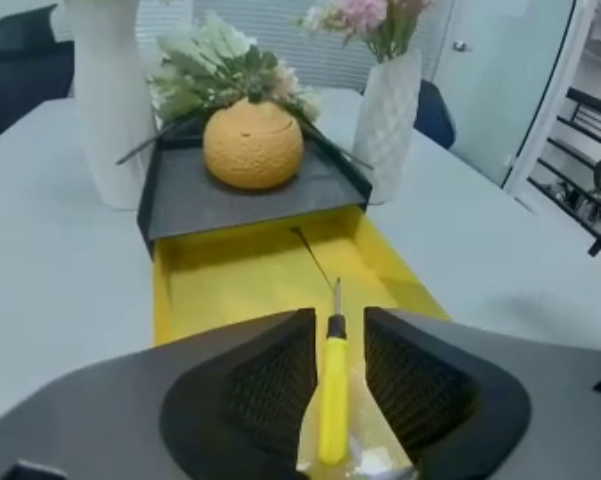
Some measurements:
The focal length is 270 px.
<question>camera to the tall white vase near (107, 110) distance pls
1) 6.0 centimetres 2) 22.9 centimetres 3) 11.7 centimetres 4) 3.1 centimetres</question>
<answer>2</answer>
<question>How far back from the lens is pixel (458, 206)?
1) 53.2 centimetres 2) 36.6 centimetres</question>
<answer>2</answer>
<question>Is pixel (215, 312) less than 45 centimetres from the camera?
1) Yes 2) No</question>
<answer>1</answer>
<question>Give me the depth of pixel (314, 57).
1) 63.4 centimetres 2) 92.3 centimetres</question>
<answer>2</answer>
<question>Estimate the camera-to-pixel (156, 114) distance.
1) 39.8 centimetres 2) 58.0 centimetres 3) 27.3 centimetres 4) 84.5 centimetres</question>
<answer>3</answer>
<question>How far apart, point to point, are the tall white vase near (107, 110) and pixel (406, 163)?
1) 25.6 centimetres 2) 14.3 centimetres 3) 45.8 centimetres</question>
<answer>3</answer>
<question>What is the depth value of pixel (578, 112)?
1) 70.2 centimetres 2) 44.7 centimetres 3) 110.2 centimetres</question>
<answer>3</answer>
